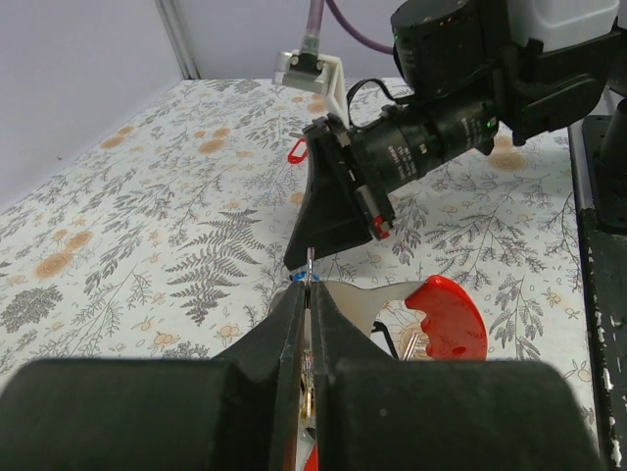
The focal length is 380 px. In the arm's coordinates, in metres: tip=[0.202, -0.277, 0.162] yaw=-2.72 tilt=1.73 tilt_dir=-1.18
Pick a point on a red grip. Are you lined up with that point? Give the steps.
Red grip: pixel (454, 326)
Spot straight below the gripper: (345, 442)
Error right in the image ≈ 0.060 m
Error up in the image ≈ -0.001 m
Image right, in the arm's axes = (cos(yaw), sin(yaw)) = (cos(-2.72), sin(-2.72)) = (-0.912, -0.409)
Image up, in the arm's axes = (-sin(yaw), cos(yaw)) = (0.409, -0.912)
Move = error right · image right + error up · image up = 0.060 · (-0.912, -0.409) + (-0.001) · (0.409, -0.912) = (-0.055, -0.024) m
New position = tip + move = (0.202, -0.277) + (-0.055, -0.024) = (0.147, -0.301) m
Length of the move = √((-0.055)² + (-0.024)²) = 0.060 m
Lined up (within 0.02 m)? 0.060 ≥ 0.02, so no
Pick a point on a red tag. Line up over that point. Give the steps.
Red tag: pixel (297, 156)
Spot straight below the gripper: (345, 442)
Error right in the image ≈ -0.039 m
Error up in the image ≈ 0.354 m
Image right, in the arm's axes = (cos(yaw), sin(yaw)) = (cos(-2.72), sin(-2.72)) = (-0.912, -0.409)
Image up, in the arm's axes = (-sin(yaw), cos(yaw)) = (0.409, -0.912)
Move = error right · image right + error up · image up = -0.039 · (-0.912, -0.409) + 0.354 · (0.409, -0.912) = (0.180, -0.307) m
New position = tip + move = (0.202, -0.277) + (0.180, -0.307) = (0.382, -0.584) m
Length of the move = √(0.180² + (-0.307)²) = 0.356 m
Already lined up (within 0.02 m)? 0.356 ≥ 0.02, so no
